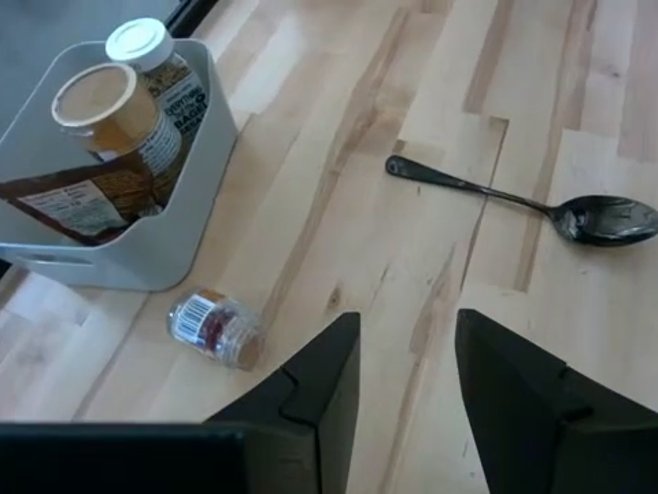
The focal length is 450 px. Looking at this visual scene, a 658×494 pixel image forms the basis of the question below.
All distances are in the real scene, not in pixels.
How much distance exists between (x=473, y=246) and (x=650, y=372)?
13.6 cm

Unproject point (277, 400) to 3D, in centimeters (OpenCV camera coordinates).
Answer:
(-0.7, 2.2, 6.4)

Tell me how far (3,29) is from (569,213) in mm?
3017

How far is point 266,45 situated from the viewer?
47.9 centimetres

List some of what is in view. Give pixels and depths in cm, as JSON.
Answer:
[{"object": "white bin", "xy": [188, 206], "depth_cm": 34.6}, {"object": "small jar", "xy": [214, 325], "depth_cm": 28.9}]

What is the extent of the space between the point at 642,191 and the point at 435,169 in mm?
156

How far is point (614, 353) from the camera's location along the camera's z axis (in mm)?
263

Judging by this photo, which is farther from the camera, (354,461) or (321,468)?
(354,461)

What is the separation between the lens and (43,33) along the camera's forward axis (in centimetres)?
234.6

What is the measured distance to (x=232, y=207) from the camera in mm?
381

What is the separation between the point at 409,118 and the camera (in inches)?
15.40

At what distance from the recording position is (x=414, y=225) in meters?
0.337

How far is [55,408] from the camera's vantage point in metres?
0.324

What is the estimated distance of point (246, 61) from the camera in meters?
0.472

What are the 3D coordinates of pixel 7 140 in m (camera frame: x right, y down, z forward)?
(-0.235, -0.078, 0.347)

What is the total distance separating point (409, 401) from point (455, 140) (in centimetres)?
21.7

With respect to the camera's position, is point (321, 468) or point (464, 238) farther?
point (464, 238)

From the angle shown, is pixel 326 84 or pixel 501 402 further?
pixel 326 84
